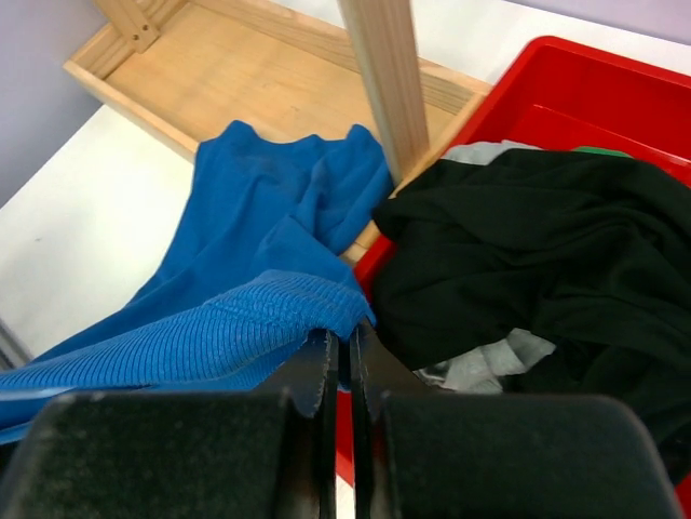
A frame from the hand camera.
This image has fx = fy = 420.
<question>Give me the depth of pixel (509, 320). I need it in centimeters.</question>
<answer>Close to 28.3 cm.</answer>
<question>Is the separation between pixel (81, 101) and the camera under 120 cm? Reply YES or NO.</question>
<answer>YES</answer>
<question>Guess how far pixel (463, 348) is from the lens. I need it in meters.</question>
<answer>Roughly 0.292 m.</answer>
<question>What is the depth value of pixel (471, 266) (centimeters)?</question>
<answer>Maybe 29.2 cm.</answer>
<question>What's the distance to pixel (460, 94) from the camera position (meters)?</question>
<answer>Maybe 0.453 m.</answer>
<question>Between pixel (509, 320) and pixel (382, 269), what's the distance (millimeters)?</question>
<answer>105 mm or so.</answer>
